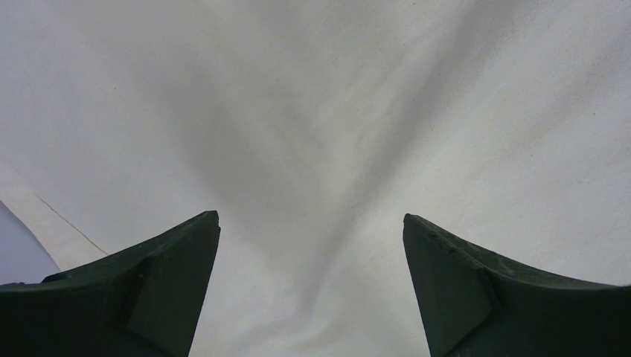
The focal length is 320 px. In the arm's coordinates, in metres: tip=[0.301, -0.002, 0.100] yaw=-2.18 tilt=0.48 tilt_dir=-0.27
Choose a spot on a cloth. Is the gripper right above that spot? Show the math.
Cloth: at (316, 117)
Going straight down, the gripper lands at: (332, 157)
Gap right in the image: about -0.011 m
Gap up in the image: about 0.029 m
Image right, in the arm's axes = (cos(yaw), sin(yaw)) = (cos(-2.18), sin(-2.18)) = (-0.572, -0.820)
Image up, in the arm's axes = (-sin(yaw), cos(yaw)) = (0.820, -0.572)
Move = gap right * image right + gap up * image up = -0.011 * (-0.572, -0.820) + 0.029 * (0.820, -0.572) = (0.030, -0.008) m
Goal = tip + move = (0.301, -0.002) + (0.030, -0.008) = (0.331, -0.010) m
Distance to move = sqrt(0.030^2 + (-0.008)^2) = 0.031 m
Lined up (within 0.02 m)? 0.031 >= 0.02, so no
